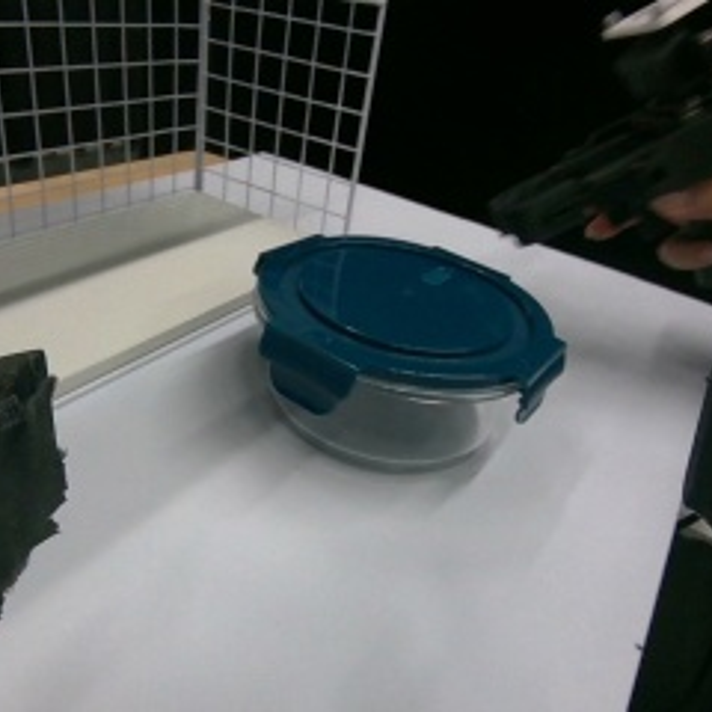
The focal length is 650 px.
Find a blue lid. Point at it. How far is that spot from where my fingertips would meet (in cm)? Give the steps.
Where the fingertips would meet: pixel (366, 399), depth ≈ 11.4 cm
Blue lid: pixel (387, 310), depth ≈ 30.3 cm
Ahead = object depth − fingertip depth = 30.3 − 11.4 = 18.9 cm
Right of the fingertips ≈ 2.6 cm
Down from the fingertips ≈ -2.9 cm
Distance = √(ahead² + right² + down²) = √(18.9² + 2.6² + (-2.9)²) = 19.3 cm
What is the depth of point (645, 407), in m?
0.392
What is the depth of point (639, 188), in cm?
32.3
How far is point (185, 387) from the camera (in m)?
0.346
